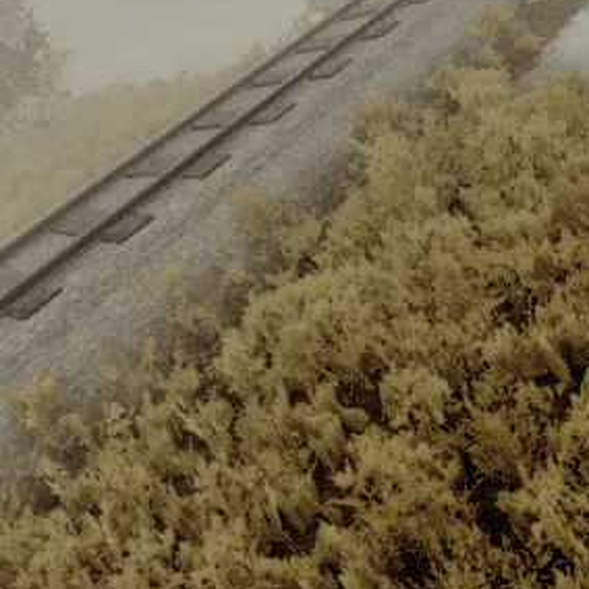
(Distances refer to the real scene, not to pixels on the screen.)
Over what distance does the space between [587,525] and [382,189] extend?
376 cm

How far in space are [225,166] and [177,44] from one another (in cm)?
1838

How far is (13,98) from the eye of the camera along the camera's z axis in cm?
1523

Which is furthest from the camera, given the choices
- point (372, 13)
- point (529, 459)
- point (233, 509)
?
point (372, 13)

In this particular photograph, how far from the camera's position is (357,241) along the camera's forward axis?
21.9 feet

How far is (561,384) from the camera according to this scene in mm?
4605

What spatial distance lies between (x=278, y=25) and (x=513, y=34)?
11.4 meters

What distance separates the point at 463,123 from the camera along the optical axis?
7.13 metres

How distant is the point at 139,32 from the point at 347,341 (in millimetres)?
32207

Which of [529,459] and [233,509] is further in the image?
[233,509]

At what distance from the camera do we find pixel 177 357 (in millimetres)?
6254

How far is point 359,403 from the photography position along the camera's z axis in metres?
5.24

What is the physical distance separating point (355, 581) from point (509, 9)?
885 centimetres

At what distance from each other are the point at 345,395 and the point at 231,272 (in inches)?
76.3

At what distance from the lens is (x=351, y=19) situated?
39.8 ft

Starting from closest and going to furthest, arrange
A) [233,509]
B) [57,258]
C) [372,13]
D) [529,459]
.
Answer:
1. [529,459]
2. [233,509]
3. [57,258]
4. [372,13]

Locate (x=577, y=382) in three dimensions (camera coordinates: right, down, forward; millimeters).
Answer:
(1789, 509, 4630)

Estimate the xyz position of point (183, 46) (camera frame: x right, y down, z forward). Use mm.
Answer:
(-4142, -9271, 23298)

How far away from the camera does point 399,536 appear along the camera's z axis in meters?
4.05

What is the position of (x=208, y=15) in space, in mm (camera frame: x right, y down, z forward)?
(-3896, -12688, 28190)

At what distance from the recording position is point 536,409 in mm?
4595

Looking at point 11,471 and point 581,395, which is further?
point 11,471
